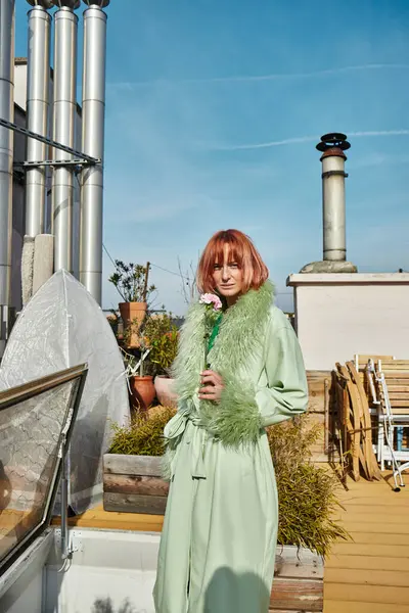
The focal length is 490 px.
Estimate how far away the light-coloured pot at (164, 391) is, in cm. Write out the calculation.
Endpoints: (163, 376), (168, 407)
Actual size ≈ 31.6 cm
Apparent size = √((168 − 163)² + (407 − 376)²) = 31 px
Distance = focal length × actual size ÷ apparent size = 490 × 31.6 ÷ 31 = 499.5 cm
